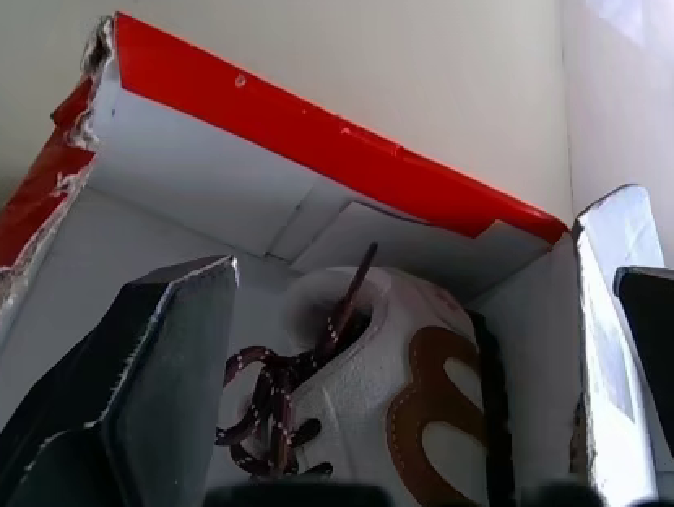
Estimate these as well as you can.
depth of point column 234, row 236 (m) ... 0.199
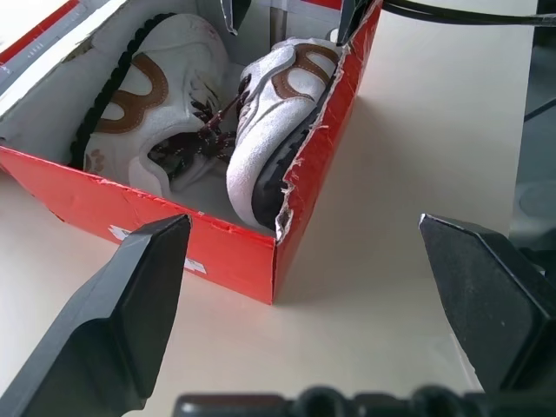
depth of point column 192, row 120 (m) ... 0.220
